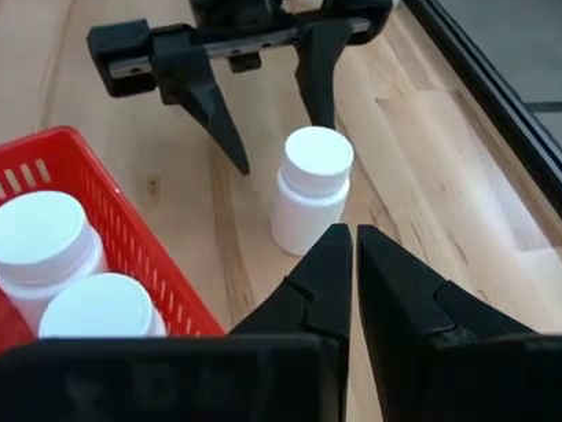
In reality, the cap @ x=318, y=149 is 3.3 centimeters wide.
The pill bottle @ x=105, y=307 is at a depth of 15.4 centimeters.
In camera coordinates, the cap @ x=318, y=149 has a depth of 22.9 centimeters.
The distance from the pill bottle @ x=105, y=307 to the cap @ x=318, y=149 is 12.0 centimeters.
